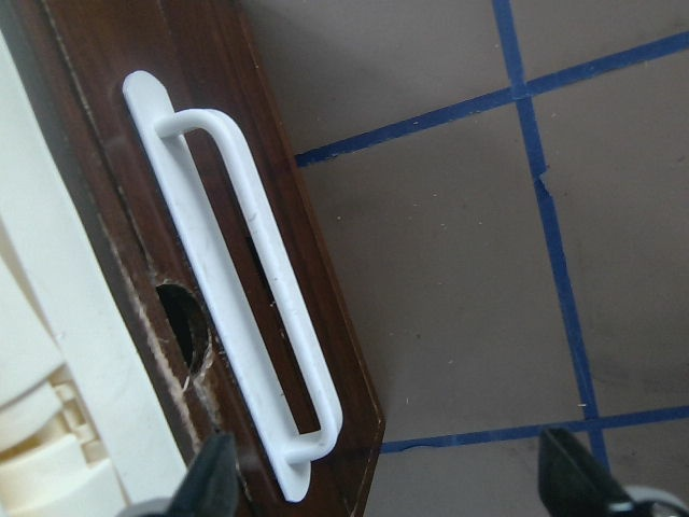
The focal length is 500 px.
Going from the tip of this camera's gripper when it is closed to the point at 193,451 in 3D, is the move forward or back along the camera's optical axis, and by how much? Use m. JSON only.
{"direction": "forward", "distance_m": 0.028}

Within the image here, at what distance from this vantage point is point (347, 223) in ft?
1.220

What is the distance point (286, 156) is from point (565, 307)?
222mm

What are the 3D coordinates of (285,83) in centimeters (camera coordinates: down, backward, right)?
(-12.5, -35.5, -4.3)

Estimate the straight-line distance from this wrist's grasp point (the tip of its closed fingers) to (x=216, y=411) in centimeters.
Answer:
7.9

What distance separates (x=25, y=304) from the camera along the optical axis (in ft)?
0.480

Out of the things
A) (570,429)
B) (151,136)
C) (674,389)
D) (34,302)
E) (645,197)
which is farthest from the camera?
(570,429)

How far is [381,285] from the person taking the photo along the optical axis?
378 millimetres

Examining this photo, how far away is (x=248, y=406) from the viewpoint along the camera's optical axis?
8.92 inches

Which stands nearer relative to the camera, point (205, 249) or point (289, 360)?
point (205, 249)

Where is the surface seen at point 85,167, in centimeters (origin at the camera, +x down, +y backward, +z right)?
(-3.2, -17.2, -9.0)

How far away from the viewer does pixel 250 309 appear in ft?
0.795

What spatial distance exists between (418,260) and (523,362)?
0.355 feet

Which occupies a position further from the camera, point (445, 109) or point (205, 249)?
point (445, 109)

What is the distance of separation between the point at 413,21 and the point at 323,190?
128 mm

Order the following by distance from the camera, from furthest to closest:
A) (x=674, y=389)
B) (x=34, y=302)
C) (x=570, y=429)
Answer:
(x=570, y=429) > (x=674, y=389) > (x=34, y=302)

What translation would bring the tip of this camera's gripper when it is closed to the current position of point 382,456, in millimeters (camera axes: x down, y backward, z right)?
(106, -258, 19)

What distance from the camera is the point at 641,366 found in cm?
34.7

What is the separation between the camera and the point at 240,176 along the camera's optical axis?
0.671 ft

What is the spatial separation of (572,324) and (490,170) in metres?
0.123

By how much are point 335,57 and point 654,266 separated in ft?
0.834

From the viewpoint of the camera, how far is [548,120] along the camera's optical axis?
320 millimetres

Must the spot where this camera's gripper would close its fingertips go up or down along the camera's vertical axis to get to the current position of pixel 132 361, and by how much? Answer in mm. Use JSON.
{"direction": "up", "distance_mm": 22}

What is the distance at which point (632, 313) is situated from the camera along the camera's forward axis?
13.36 inches

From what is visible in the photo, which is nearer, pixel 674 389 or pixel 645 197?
pixel 645 197

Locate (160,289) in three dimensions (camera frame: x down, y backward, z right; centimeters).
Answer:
(1.1, -19.4, -7.2)

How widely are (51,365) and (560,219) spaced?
30.2 centimetres
